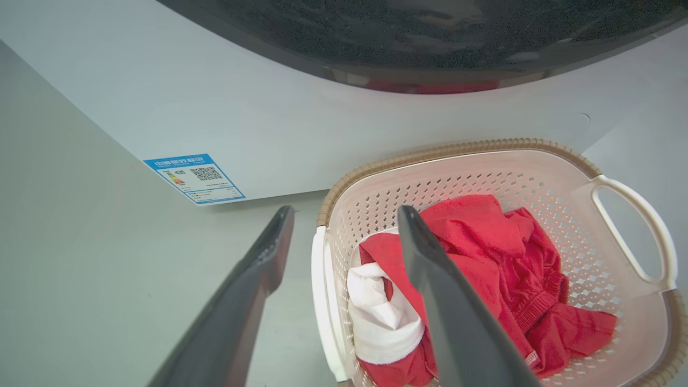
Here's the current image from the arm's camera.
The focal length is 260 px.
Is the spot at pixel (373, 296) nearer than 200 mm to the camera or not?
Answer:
no
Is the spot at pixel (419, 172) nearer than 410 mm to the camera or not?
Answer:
yes
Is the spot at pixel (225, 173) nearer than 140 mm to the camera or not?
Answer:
no
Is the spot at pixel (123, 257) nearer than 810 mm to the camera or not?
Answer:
yes
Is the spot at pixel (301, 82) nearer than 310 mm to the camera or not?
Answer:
yes
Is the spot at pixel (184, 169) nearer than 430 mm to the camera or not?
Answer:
yes
